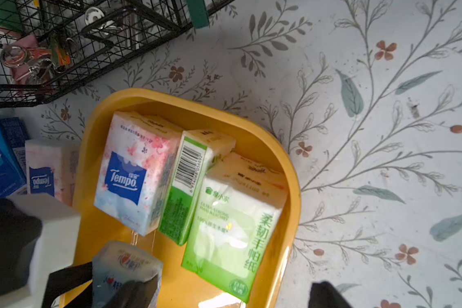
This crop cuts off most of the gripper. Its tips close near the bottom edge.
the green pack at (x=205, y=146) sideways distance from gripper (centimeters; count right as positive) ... -1.9
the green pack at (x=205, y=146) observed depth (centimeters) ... 19.1
